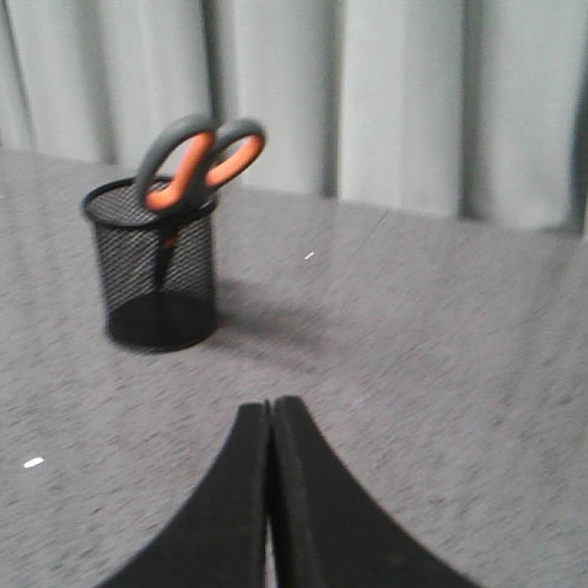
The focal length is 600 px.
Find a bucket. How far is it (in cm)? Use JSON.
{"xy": [161, 282], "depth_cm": 38.7}
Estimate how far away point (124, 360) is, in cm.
40.3
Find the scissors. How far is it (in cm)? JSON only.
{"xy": [198, 161], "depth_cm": 33.1}
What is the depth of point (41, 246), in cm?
56.1
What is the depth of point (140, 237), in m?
0.367
